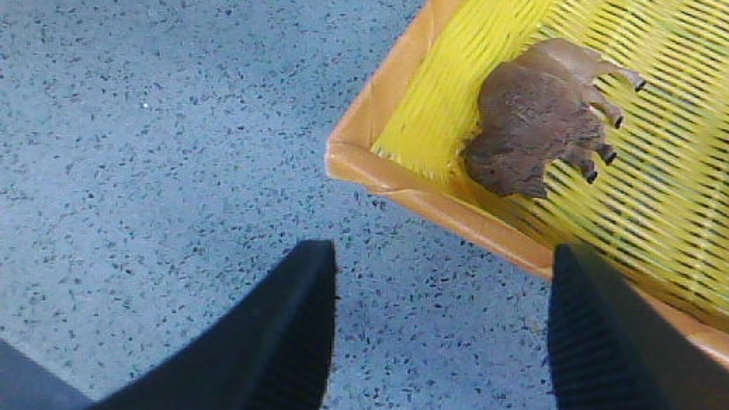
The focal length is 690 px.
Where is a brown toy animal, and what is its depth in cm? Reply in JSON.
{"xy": [538, 97], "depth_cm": 28.1}
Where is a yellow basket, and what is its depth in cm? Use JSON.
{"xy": [719, 2], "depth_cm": 36.3}
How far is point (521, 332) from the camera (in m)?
0.279
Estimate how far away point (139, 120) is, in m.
0.316
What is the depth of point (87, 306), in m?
0.275
